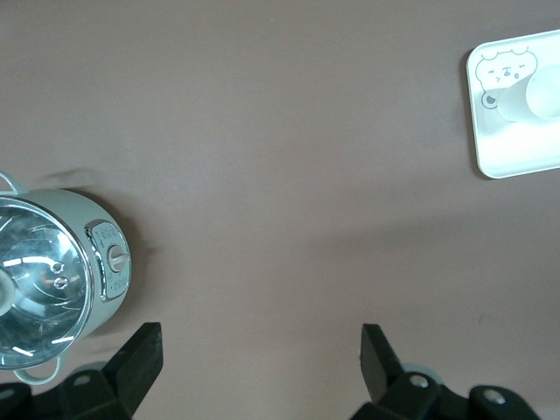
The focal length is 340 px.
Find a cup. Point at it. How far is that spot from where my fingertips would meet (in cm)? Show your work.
Where the fingertips would meet: at (261, 342), depth ≈ 16.4 cm
Cup: at (529, 101), depth ≈ 48.5 cm
Ahead = object depth - fingertip depth = 48.5 - 16.4 = 32.1 cm
Right of the fingertips ≈ 36.7 cm
Down from the fingertips ≈ -22.5 cm
Total distance = √(ahead² + right² + down²) = √(32.1² + 36.7² + (-22.5)²) = 53.7 cm
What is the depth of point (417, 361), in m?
0.607
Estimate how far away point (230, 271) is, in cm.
58.9
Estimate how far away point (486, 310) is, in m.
0.599
